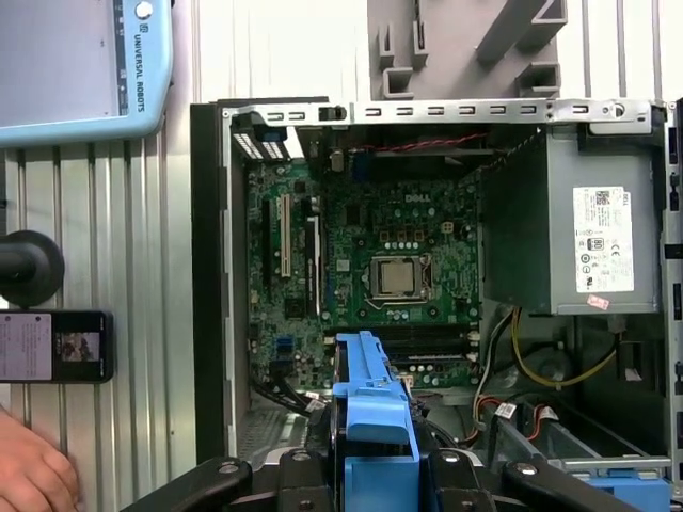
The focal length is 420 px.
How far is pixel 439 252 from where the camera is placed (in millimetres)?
449

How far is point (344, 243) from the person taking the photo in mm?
448

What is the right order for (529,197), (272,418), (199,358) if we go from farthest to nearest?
(272,418)
(529,197)
(199,358)

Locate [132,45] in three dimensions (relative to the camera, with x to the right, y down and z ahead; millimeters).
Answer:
(-213, -220, 426)

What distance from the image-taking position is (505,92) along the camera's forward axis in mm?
460

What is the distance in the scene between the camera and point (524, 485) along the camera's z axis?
0.331 feet

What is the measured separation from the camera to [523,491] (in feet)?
0.331

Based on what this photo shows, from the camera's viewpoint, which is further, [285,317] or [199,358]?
[285,317]

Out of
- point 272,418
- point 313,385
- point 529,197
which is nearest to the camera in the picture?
point 529,197

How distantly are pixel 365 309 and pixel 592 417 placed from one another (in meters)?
0.246

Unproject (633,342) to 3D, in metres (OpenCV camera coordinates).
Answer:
(0.216, 0.061, 0.309)

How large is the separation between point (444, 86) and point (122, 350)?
45.8 centimetres

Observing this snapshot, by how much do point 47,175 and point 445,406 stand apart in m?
0.509

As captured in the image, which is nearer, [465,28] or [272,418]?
[272,418]

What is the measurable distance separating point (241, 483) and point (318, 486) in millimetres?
20

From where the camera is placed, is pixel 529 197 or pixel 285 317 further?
pixel 285 317

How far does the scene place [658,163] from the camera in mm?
302

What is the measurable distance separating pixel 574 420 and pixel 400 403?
1.142 feet

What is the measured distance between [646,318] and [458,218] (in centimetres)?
19.0

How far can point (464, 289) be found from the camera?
44.8 cm

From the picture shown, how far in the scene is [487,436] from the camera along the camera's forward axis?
40.7 centimetres

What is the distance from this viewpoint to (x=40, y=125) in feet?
1.425

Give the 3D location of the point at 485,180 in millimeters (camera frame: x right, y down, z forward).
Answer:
(152, -85, 447)
